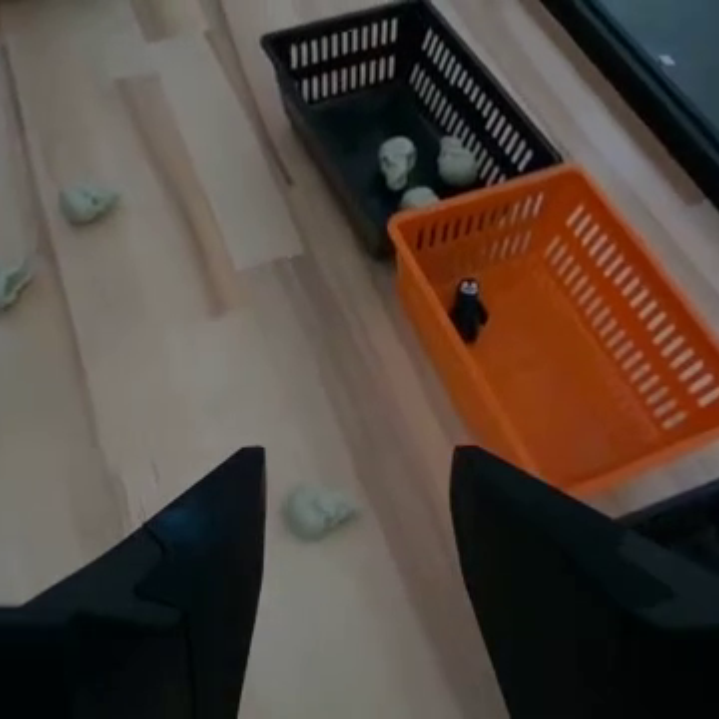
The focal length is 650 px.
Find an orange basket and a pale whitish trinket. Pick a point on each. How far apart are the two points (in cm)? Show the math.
Orange basket: pixel (596, 382), depth ≈ 33.8 cm
Pale whitish trinket: pixel (320, 508), depth ≈ 29.4 cm
Offset across the image ≈ 15.6 cm
Depth offset = 33.8 - 29.4 = 4.4 cm
Distance = √(offset across the image² + depth offset²) = √(15.6² + 4.4²) = 16.2 cm
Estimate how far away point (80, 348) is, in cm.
33.8
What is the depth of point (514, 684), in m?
0.083
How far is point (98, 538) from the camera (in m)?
0.294
